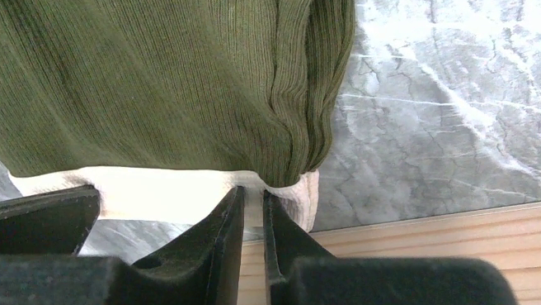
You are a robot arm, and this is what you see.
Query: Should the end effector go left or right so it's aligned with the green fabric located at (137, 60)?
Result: With the gripper as reference, the green fabric located at (137, 60) sits to the left.
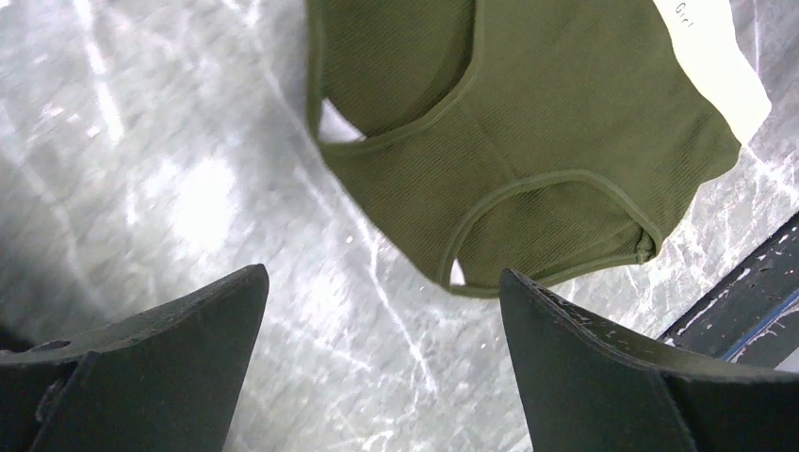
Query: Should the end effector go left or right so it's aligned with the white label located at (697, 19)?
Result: With the gripper as reference, the white label located at (697, 19) sits to the right.
